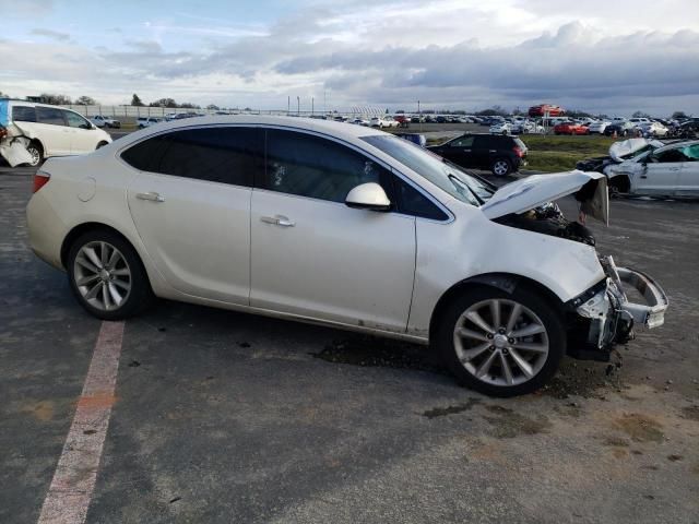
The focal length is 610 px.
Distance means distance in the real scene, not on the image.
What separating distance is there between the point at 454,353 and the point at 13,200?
33.1 ft

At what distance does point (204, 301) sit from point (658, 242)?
24.1ft

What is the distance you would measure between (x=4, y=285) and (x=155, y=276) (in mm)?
2207

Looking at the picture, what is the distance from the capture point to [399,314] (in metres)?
3.96

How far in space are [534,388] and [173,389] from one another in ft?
7.39

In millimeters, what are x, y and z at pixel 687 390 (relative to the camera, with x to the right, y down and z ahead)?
(2241, 851, 4031)

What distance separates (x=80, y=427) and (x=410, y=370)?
2091 mm

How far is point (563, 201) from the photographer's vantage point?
1316cm

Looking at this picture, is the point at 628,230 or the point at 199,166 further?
the point at 628,230

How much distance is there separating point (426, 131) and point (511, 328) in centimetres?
5626

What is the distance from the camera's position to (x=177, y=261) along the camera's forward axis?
4.51 m

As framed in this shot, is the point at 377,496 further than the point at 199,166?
No

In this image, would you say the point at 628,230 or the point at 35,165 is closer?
the point at 628,230

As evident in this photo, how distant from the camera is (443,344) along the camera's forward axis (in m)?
3.91

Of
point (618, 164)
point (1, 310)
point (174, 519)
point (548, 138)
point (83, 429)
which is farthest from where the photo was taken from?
point (548, 138)

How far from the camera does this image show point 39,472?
2875 millimetres

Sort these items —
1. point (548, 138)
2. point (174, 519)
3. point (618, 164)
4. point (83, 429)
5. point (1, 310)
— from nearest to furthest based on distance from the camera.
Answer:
point (174, 519) < point (83, 429) < point (1, 310) < point (618, 164) < point (548, 138)

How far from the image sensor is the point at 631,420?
3588mm

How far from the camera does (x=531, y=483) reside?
2.92 m

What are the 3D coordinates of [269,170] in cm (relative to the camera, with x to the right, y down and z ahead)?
(-57, -64, 430)

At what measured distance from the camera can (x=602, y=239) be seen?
9.16 metres

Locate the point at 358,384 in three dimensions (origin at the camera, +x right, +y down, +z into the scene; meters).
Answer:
(0.06, 0.80, 3.95)

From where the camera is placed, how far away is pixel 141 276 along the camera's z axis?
470 cm
